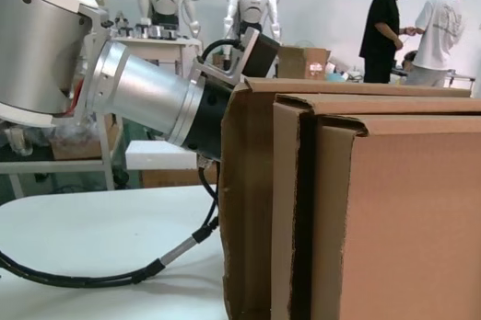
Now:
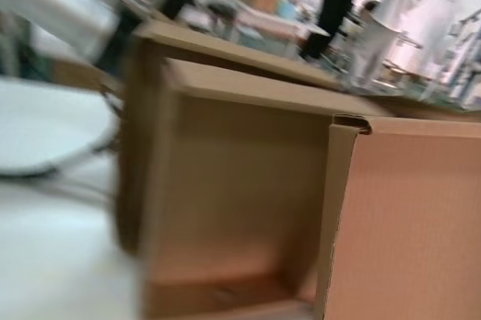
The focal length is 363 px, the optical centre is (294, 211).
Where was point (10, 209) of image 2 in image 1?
[123, 314]
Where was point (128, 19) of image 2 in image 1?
[215, 89]
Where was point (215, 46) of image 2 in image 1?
[317, 80]
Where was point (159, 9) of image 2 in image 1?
[243, 74]
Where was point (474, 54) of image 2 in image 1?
out of view
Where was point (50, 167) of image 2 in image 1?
[155, 263]
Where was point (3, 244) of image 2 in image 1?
out of view
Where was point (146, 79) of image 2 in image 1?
[245, 139]
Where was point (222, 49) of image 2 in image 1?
[325, 81]
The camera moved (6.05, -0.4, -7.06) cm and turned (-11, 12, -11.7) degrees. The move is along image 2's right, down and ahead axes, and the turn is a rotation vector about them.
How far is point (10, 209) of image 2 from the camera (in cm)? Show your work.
Match in image 1: (123, 314)
Lens distortion: small
Without the rotation = (123, 314) rotated by (11, -12, 11.7) degrees = (12, 202)
Parallax in y = 202 - 209 = -7 px, too small to triangulate
Depth by eye ≈ 40.6 cm
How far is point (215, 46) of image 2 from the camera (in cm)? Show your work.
Match in image 1: (317, 80)
Lens distortion: small
Without the rotation = (317, 80) rotated by (11, -12, 11.7) degrees = (276, -5)
Parallax in x = 276 - 215 = 61 px
Pixels from centre = 276 - 294 = -18 px
Depth = (focal length · move right - pixels from centre · move ahead) / parallax = (363 · 6.05 - (-18) · (-7.06)) / 61 = (2196.15 - 127.08) / 61 = 2069.07 / 61 = 33.9 cm
